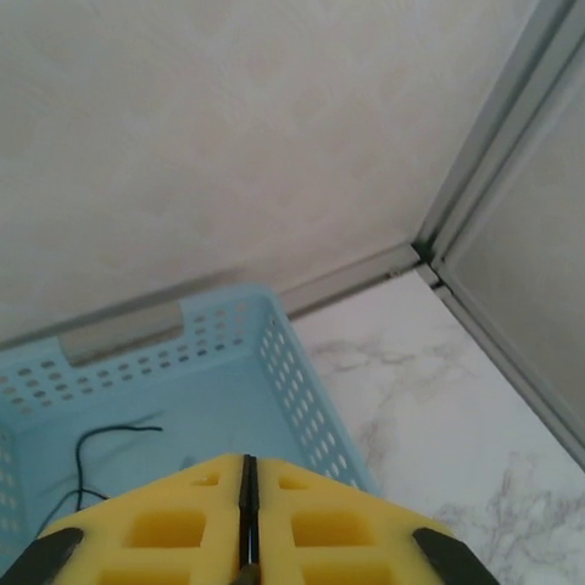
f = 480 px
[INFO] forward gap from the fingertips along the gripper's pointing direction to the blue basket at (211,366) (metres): 0.25
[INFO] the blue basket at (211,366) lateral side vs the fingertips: left
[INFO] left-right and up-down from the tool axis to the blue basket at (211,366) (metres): left: 0.03; down: 0.15
